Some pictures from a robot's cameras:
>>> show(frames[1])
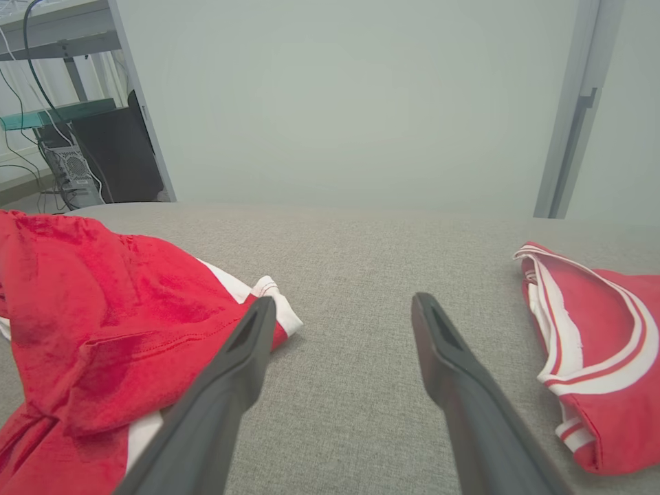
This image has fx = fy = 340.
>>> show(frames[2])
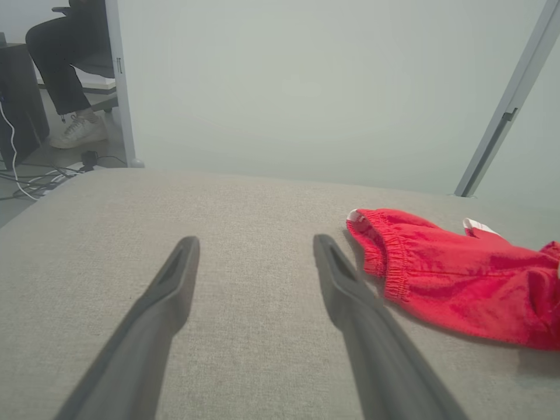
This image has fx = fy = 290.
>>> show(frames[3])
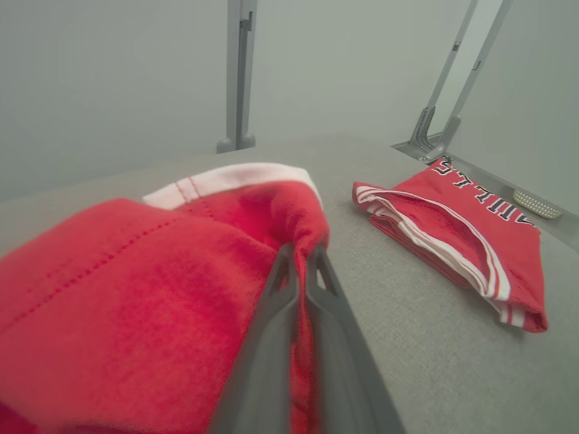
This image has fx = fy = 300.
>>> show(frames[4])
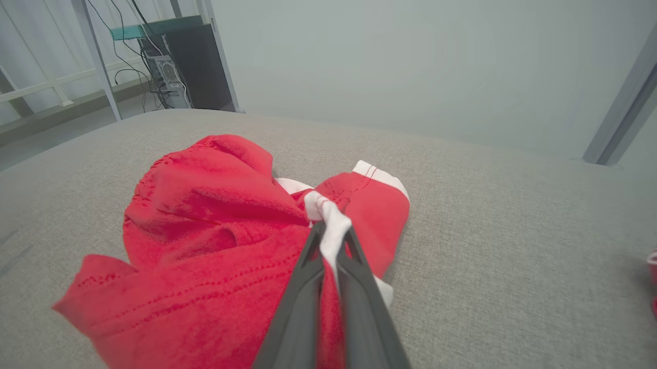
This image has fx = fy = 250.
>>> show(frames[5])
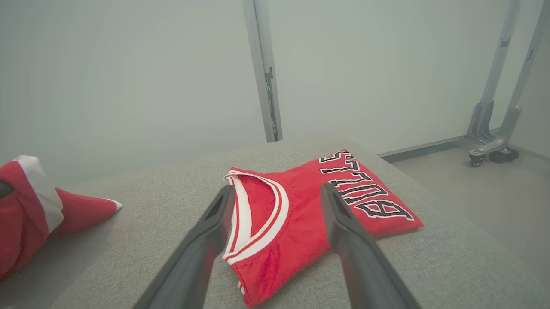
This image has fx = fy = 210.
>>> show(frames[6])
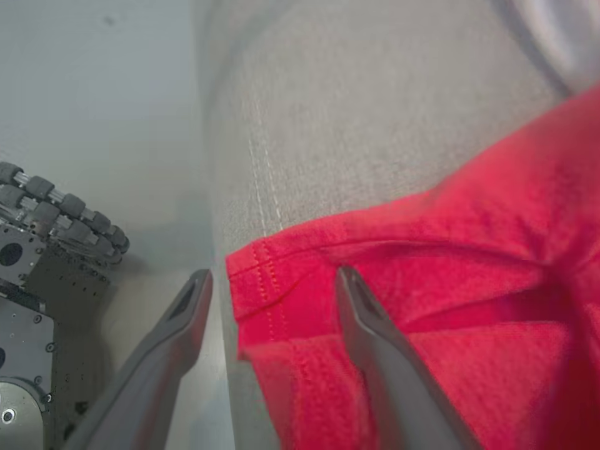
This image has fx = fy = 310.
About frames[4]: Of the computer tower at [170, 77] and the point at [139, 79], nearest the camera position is the computer tower at [170, 77].
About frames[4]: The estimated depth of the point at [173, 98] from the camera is 146 centimeters.
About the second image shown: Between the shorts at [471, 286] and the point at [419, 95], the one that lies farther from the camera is the point at [419, 95].
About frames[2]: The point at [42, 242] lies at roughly 31 centimeters from the camera.
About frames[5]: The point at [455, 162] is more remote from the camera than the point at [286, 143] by 52 centimeters.
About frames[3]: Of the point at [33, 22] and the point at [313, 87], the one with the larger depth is the point at [313, 87].
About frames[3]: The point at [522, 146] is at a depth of 87 centimeters.
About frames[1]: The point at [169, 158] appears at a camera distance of 99 centimeters.
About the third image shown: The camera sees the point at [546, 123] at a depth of 81 centimeters.
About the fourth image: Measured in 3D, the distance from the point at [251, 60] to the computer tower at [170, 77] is 92 centimeters.
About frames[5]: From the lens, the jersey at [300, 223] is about 23 centimeters away.
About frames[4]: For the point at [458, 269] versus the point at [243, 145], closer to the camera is the point at [458, 269].
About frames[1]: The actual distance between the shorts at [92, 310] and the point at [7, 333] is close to 13 centimeters.
